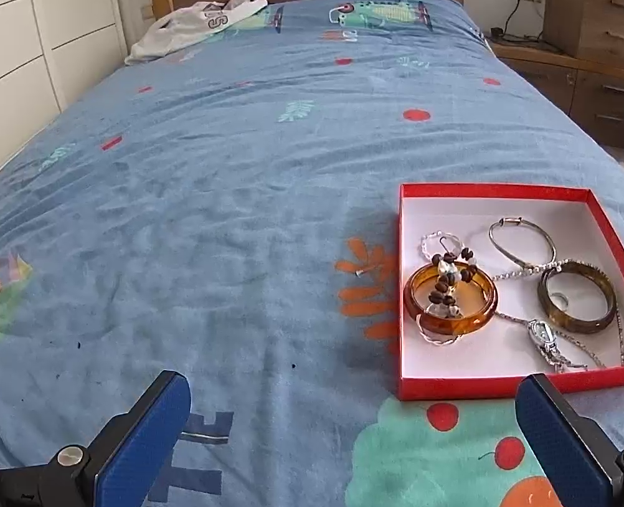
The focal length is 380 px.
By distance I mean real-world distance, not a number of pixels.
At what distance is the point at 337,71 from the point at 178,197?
520 millimetres

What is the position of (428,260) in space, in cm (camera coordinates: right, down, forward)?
(10.4, 0.6, 33.2)

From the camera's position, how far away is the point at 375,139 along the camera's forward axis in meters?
0.509

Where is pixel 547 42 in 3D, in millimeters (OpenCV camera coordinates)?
(1152, -1087, 1455)

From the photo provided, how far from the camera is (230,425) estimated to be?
0.802 feet

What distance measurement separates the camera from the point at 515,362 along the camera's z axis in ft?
0.806

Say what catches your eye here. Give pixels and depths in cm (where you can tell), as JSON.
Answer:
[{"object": "blue printed bedspread", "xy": [245, 225], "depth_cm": 39.3}, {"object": "dark beaded bracelet", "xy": [446, 275]}, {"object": "shallow red box", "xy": [494, 390], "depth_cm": 21.6}, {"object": "darker brown bangle", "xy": [578, 297]}, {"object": "thin silver bangle", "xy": [522, 241]}, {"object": "small silver watch", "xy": [547, 341], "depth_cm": 24.7}]

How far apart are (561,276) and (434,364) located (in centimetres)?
15.1

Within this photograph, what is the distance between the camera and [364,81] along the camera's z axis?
2.389ft

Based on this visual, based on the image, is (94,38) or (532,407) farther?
(94,38)

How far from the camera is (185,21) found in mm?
1346

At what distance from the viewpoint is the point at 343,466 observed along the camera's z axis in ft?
0.703

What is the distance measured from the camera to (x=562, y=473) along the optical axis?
0.064 meters

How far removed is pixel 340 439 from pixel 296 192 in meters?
0.281

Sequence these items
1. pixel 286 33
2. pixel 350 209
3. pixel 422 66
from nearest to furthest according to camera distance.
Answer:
pixel 350 209
pixel 422 66
pixel 286 33

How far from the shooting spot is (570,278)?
28.7 centimetres

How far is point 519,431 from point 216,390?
0.213 metres

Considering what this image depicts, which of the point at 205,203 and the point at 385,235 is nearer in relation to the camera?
the point at 385,235
